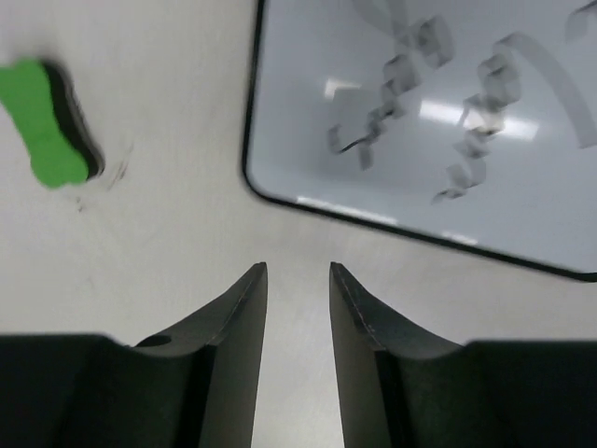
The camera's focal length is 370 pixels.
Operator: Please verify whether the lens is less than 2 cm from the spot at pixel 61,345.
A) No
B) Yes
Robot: A
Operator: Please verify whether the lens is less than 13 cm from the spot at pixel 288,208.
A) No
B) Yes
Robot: A
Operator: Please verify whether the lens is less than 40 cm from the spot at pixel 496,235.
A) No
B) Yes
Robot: B
